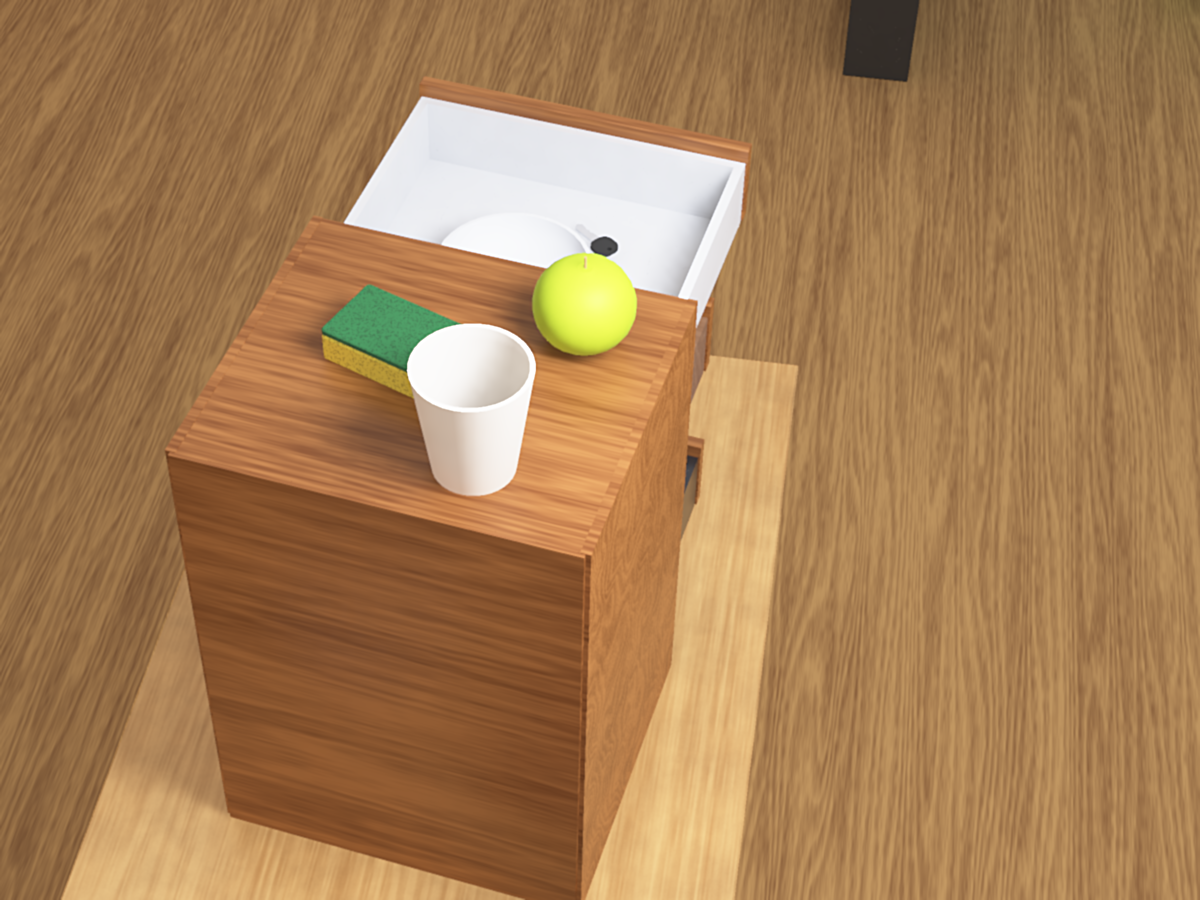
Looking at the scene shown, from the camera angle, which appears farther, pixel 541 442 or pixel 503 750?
pixel 503 750

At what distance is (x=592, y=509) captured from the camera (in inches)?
61.26

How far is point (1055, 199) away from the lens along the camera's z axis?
3744mm

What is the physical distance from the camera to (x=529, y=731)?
168.7 centimetres

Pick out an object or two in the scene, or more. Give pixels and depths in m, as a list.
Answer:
- sponge [380, 336]: 1.633 m

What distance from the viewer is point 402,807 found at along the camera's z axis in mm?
1817

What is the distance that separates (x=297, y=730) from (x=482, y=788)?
162 millimetres

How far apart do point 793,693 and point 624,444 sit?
4.720ft

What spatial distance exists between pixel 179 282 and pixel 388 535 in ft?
6.79

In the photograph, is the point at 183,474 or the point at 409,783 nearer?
the point at 183,474

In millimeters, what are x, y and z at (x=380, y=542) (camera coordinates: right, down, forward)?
(-160, 67, 1580)

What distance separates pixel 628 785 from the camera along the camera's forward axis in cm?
194.6

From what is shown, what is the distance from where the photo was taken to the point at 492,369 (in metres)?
1.56

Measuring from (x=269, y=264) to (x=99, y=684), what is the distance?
2.921ft

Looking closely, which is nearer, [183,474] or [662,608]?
[183,474]

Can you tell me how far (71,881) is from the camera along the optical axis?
186.2cm

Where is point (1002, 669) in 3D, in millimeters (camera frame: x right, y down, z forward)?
(560, 306, 3016)

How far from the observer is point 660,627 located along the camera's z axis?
1.92 metres
